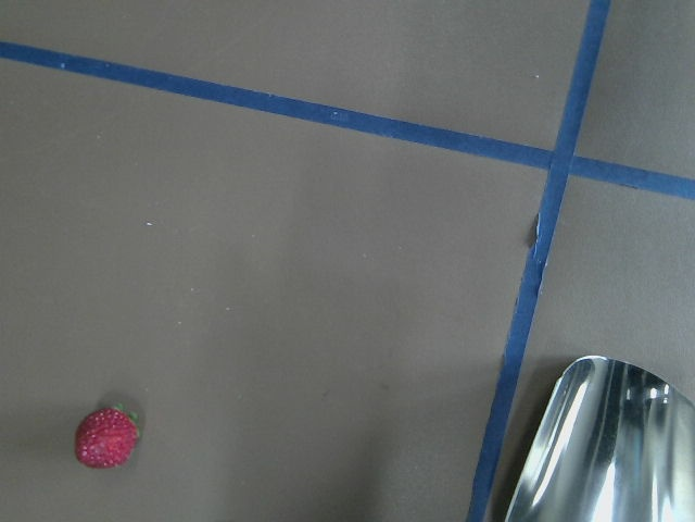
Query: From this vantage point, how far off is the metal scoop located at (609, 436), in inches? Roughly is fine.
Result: 10 in.
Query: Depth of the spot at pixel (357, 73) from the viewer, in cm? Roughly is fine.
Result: 27 cm.
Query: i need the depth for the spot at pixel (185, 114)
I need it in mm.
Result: 284 mm.
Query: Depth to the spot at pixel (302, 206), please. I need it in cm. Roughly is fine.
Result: 28 cm.
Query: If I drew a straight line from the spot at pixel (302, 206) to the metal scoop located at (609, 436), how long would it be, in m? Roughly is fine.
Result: 0.20 m.
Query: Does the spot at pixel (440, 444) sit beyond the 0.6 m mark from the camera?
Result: Nope.
